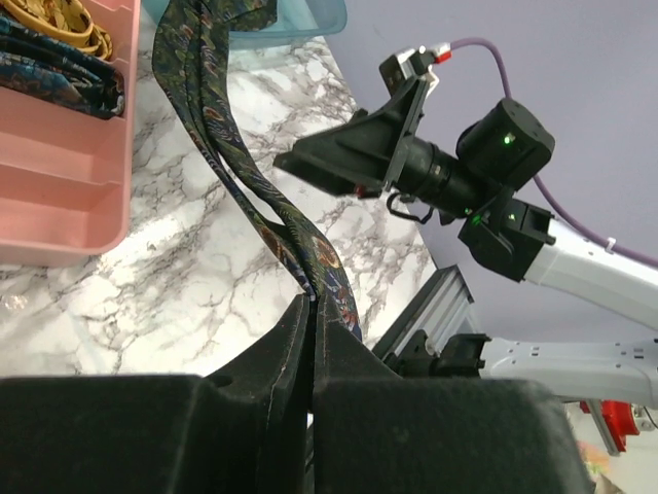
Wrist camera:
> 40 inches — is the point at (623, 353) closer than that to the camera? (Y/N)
Y
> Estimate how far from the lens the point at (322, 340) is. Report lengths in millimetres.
97 millimetres
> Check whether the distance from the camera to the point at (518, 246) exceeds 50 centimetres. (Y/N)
N
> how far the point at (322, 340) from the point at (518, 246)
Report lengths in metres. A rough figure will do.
0.36 metres
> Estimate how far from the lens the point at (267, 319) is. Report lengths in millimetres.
490 millimetres
